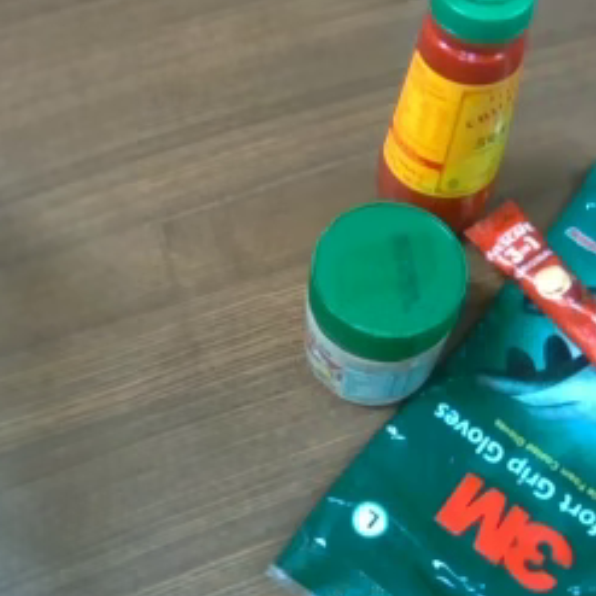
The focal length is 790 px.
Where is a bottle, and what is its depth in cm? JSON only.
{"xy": [440, 160], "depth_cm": 36.6}
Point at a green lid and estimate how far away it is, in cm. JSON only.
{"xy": [392, 271], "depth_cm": 32.7}
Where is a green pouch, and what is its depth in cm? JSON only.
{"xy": [476, 548], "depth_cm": 34.2}
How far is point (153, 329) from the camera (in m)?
0.41
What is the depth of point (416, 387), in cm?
37.8
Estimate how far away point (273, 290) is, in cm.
41.7
